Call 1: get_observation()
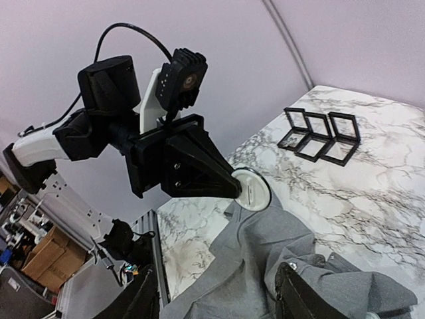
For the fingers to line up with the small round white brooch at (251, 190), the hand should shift 1.2 inches to the right.
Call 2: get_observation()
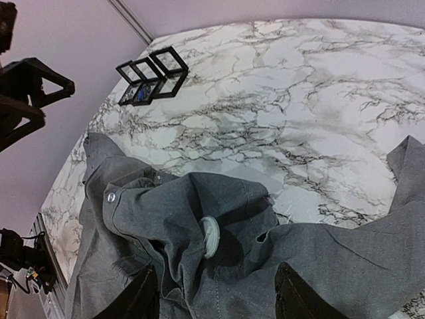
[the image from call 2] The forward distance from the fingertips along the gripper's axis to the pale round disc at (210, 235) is 3.4 inches.
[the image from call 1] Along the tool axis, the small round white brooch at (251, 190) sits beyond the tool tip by 3.7 inches.
